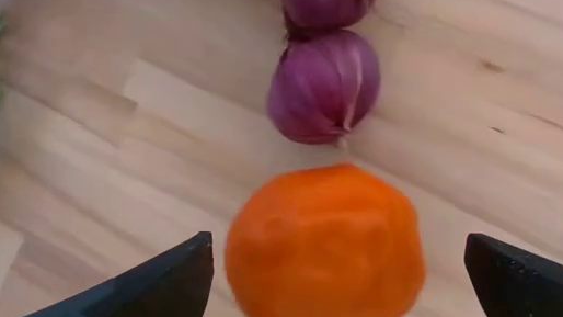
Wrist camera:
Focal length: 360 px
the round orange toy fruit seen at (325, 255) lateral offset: 6 mm to the left
